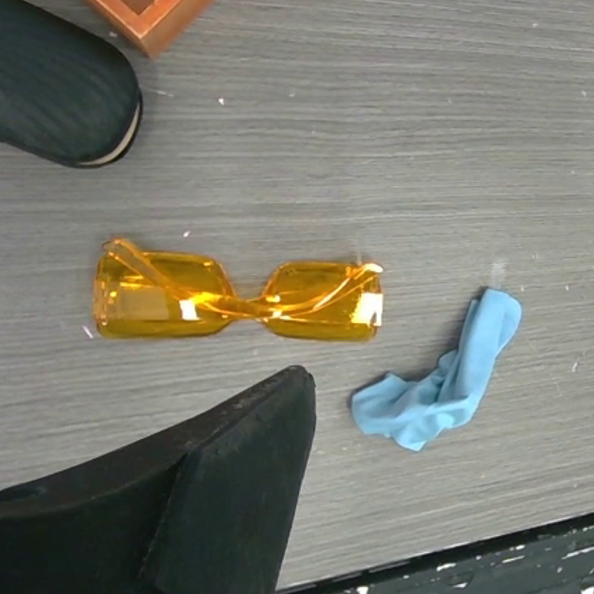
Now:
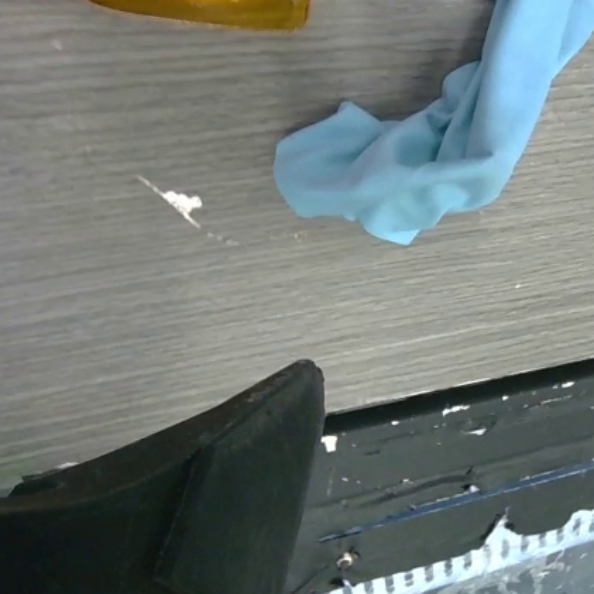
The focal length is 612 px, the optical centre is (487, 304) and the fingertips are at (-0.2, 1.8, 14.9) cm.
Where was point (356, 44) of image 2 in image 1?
[395, 344]
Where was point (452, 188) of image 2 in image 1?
[445, 415]
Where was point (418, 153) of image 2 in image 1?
[428, 398]
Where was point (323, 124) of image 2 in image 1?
[378, 385]
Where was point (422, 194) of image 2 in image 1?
[429, 419]
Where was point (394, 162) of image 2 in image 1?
[416, 403]
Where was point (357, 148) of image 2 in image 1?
[396, 396]
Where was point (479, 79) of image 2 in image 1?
[458, 359]
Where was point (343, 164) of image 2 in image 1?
[388, 405]
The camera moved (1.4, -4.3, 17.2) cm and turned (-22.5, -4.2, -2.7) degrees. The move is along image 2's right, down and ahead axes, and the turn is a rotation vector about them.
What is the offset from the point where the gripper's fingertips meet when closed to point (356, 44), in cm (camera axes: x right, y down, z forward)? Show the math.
Same point in image 1: (395, 344)
Lens distortion: small
With the camera's turn undone = (395, 344) rotated by (22.5, 4.2, 2.7) degrees = (441, 93)
Shift in x = 441 - 356 = 85 px
Pixels from centre = 441 - 487 = -46 px
Depth = (focal length · move right - pixels from centre · move ahead) / shift = (612 · 1.4 - (-46) · 17.2) / 85 = (856.8 - (-791.2)) / 85 = 1648 / 85 = 19.4 cm
Right of the camera = (x - centre x) · depth / focal length = (356 - 487) · 19.4 / 612 = -4.2 cm
Down from the camera = (y - centre y) · depth / focal length = (44 - 304) · 19.4 / 612 = -8.2 cm
From the fingertips = (right, down, depth) - fingertips = (-4.2, -8.2, 19.4) - (-0.2, 1.8, 14.9) = (-4.0, -10.0, 4.5) cm
Between the fingers? no
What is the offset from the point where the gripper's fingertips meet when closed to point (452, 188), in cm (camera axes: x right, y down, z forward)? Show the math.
Same point in image 1: (445, 415)
Lens distortion: small
With the camera's turn undone = (445, 415) rotated by (22.5, 4.2, 2.7) degrees = (491, 170)
Shift in x = 491 - 452 = 39 px
Pixels from centre = 491 - 487 = 4 px
Depth = (focal length · move right - pixels from centre · move ahead) / shift = (612 · 1.4 - 4 · 17.2) / 39 = (856.8 - 68.8) / 39 = 788 / 39 = 20.2 cm
Right of the camera = (x - centre x) · depth / focal length = (452 - 487) · 20.2 / 612 = -1.2 cm
Down from the camera = (y - centre y) · depth / focal length = (188 - 304) · 20.2 / 612 = -3.8 cm
From the fingertips = (right, down, depth) - fingertips = (-1.2, -3.8, 20.2) - (-0.2, 1.8, 14.9) = (-1.0, -5.6, 5.3) cm
Between the fingers? no
